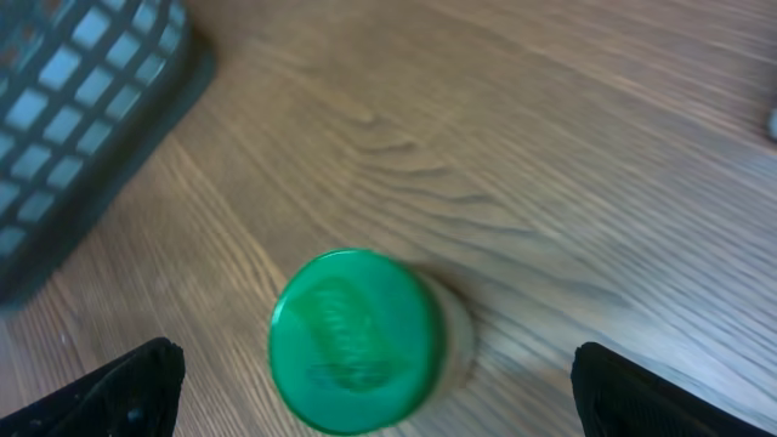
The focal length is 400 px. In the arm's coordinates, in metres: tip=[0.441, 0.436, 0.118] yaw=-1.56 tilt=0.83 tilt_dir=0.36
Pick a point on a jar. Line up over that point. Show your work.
Jar: at (370, 347)
Going straight down, the gripper lands at: (425, 359)
Error right in the picture: about -0.019 m
Error up in the picture: about 0.003 m
Picture right, in the arm's axes = (cos(yaw), sin(yaw)) = (cos(-1.56), sin(-1.56)) = (0.011, -1.000)
Picture up, in the arm's axes = (-sin(yaw), cos(yaw)) = (1.000, 0.011)
Move = error right * picture right + error up * picture up = -0.019 * (0.011, -1.000) + 0.003 * (1.000, 0.011) = (0.003, 0.019) m
New position = tip + move = (0.441, 0.436) + (0.003, 0.019) = (0.444, 0.455) m
Distance to move = sqrt(0.003^2 + 0.019^2) = 0.019 m
Lined up before the move (within 0.02 m)? 0.019 < 0.02, so yes
